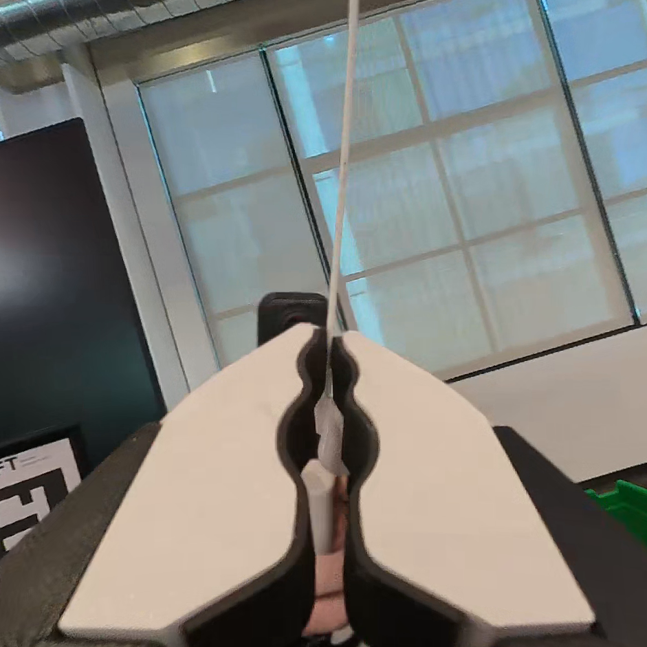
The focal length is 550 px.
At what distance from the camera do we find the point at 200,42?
307.0 cm

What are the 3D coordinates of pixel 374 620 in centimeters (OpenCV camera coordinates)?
(0.7, 3.9, 7.0)

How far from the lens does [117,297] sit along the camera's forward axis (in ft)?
4.938

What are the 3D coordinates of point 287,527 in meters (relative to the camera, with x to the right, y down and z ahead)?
(-0.005, 0.028, 0.075)

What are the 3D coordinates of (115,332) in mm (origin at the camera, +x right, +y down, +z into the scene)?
(-553, 32, 1498)

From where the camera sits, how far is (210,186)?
10.217 ft

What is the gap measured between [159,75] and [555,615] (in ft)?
11.233

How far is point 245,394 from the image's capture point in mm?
103

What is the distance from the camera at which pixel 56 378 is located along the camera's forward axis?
1496 millimetres

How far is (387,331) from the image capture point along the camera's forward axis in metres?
3.035

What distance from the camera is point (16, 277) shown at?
1.518 metres

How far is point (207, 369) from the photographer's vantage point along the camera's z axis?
2.979 metres

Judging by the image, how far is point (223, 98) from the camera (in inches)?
123.55
